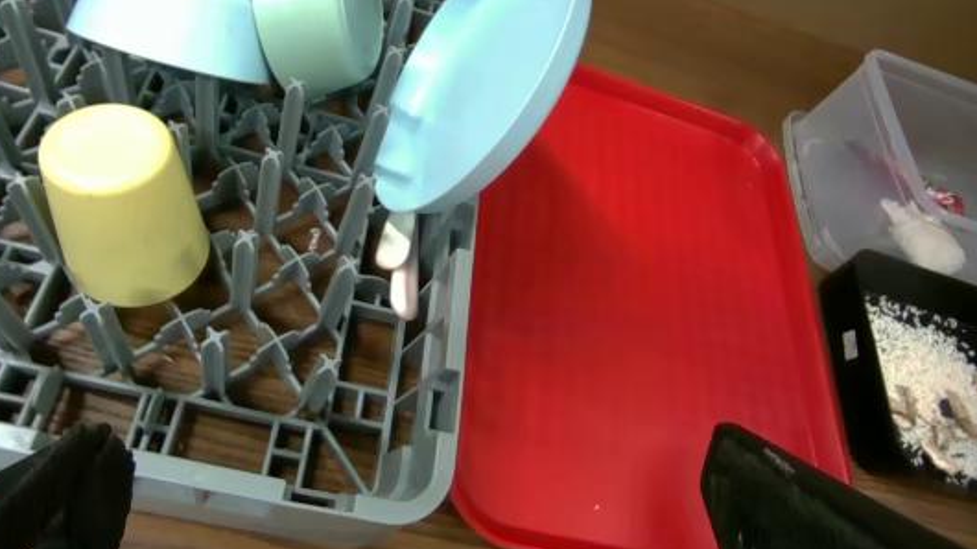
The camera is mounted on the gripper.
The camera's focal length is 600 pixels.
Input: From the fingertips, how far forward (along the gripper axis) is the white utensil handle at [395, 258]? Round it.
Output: 24 centimeters
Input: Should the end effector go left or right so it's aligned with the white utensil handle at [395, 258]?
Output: left
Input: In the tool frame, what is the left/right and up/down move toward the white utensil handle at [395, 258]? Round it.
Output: left: 1 centimeter, down: 9 centimeters
